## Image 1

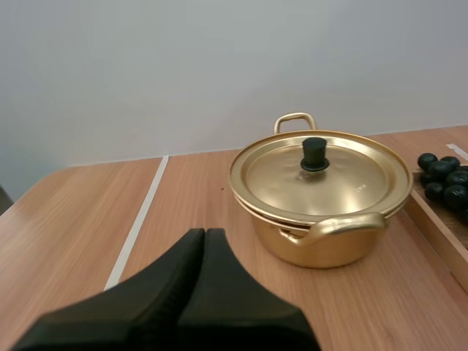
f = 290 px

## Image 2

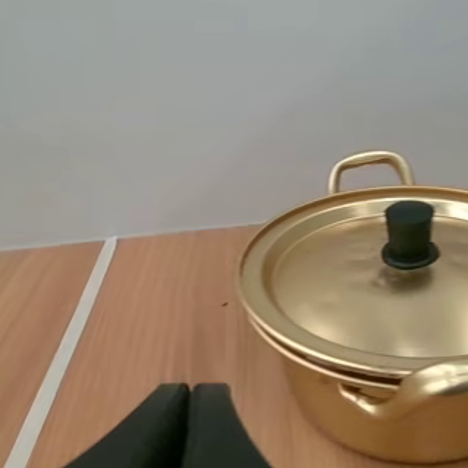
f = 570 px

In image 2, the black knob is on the right.
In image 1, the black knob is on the right.
